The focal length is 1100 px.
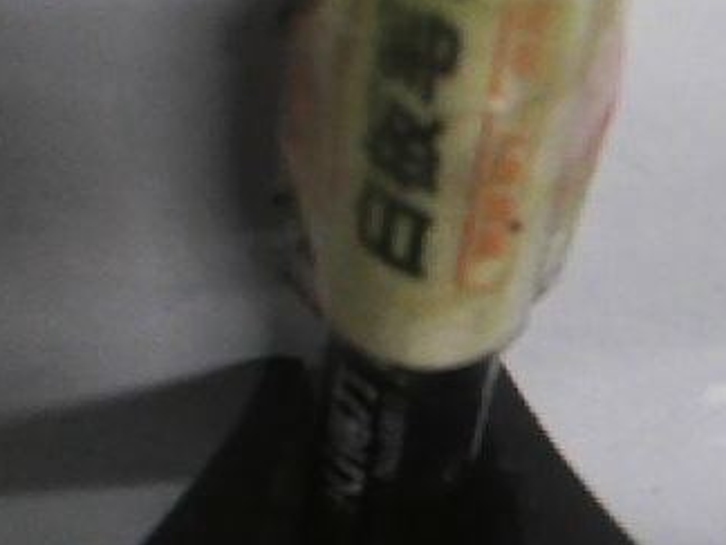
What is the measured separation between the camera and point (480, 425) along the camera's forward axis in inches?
3.69

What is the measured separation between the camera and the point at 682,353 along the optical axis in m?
0.12

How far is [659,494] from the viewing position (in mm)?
138

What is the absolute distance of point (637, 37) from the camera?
0.10 meters

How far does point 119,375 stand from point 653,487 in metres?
0.07

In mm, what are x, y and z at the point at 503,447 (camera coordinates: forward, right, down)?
(96, 12, 15)

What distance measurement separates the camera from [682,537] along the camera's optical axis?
144 millimetres

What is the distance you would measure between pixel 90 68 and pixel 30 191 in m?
0.01

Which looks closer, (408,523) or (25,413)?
(408,523)

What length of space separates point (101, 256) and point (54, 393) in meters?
0.02

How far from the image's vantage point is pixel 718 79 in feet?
0.33

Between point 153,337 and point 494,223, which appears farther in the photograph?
point 153,337

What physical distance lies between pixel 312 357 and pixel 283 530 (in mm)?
34

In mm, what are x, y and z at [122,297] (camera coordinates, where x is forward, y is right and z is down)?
(111, -24, 2)

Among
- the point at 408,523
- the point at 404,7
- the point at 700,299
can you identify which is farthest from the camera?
the point at 700,299

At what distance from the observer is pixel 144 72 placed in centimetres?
9.6

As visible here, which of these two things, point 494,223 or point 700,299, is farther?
point 700,299

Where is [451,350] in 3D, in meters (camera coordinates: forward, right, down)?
(0.083, 0.007, 0.006)

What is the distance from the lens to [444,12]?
6.7cm

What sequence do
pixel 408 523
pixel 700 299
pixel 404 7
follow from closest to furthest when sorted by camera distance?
pixel 404 7 < pixel 408 523 < pixel 700 299

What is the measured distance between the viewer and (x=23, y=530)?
130mm

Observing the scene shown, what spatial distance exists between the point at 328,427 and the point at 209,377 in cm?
2.8

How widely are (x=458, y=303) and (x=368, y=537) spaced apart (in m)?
0.03
